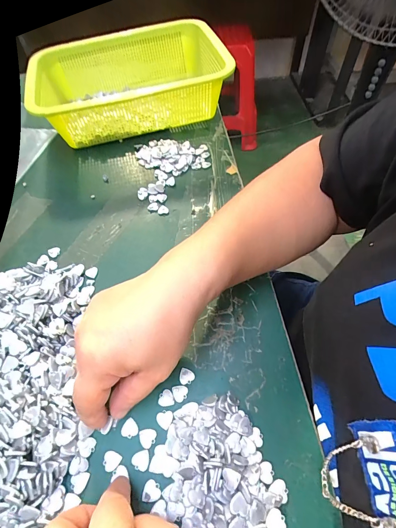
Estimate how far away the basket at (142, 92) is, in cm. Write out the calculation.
Endpoints: (23, 106), (234, 60)
True span ≈ 31.3 cm
Span in the image = sqrt((234 - 23)^2 + (106 - 60)^2) = 216 px
Focal length ≈ 290 px
Depth = focal length * true span / span in the image = 290 * 31.3 / 216 = 42.0 cm
